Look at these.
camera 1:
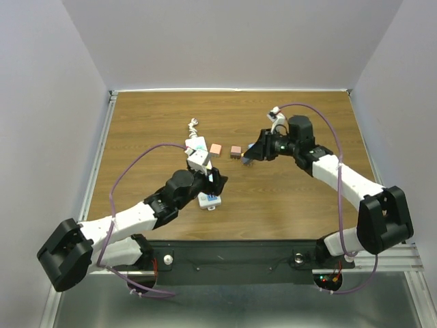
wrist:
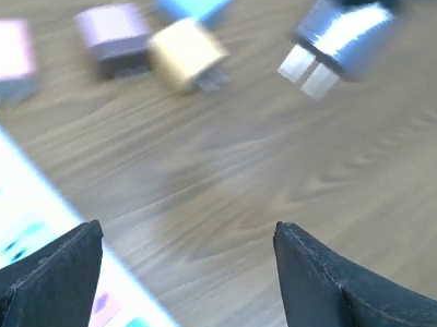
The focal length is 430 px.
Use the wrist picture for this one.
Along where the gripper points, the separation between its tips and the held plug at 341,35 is 0.063 meters.
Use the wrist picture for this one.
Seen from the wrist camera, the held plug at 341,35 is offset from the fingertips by 0.058 meters to the right.
